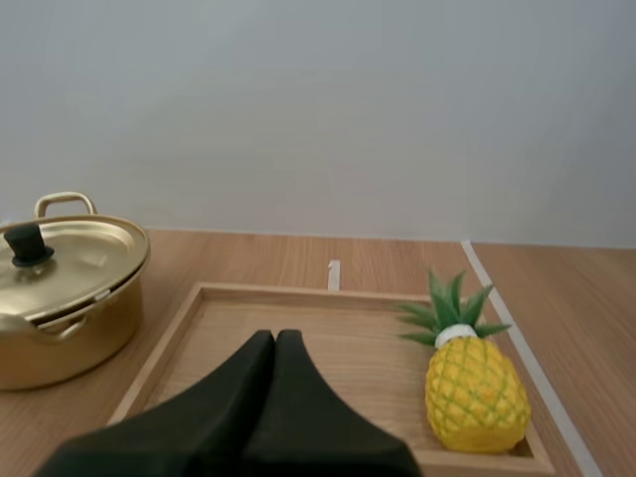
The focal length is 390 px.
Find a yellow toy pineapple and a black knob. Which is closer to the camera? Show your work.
Yellow toy pineapple: pixel (478, 407), depth: about 20.9 cm
Black knob: pixel (25, 240), depth: about 28.4 cm
Depths: 20.9 < 28.4
Answer: yellow toy pineapple
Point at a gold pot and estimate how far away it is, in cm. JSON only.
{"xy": [72, 310], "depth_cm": 25.3}
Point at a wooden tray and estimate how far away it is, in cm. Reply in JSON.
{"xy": [376, 370], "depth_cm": 29.5}
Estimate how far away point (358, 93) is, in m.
0.413
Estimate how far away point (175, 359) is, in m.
0.301
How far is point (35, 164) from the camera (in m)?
0.479
